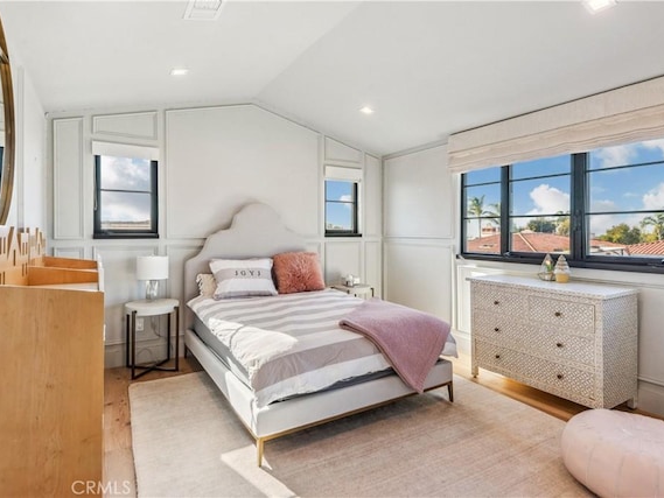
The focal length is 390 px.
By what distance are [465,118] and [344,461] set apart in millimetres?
3072

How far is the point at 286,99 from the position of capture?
4147mm

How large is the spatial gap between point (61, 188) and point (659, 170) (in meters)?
4.76

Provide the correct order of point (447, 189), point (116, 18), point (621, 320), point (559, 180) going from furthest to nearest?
point (447, 189)
point (559, 180)
point (621, 320)
point (116, 18)

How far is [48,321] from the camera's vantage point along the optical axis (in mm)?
1278

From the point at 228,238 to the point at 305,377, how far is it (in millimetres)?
2293

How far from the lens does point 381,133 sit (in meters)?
4.52

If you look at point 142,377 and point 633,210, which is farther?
point 142,377

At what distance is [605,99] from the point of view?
2.79 m

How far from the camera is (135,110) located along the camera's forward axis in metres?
3.78

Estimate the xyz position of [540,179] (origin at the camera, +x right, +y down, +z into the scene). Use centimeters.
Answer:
(186, -62, 349)

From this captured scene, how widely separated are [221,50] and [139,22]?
698 millimetres

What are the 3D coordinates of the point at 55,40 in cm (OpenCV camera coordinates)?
(-153, -115, 217)

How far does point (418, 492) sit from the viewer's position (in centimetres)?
190

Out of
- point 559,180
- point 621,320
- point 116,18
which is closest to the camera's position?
point 116,18

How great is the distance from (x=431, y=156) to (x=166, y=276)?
3091 millimetres

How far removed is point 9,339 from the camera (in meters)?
1.26

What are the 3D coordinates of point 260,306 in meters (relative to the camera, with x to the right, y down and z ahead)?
(-0.60, 0.48, 3.32)

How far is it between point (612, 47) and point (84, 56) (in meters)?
3.24

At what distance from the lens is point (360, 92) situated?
3.65 m

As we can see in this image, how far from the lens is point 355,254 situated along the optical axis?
508cm

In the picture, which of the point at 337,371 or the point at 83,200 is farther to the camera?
the point at 83,200

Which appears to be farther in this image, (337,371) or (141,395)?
(141,395)
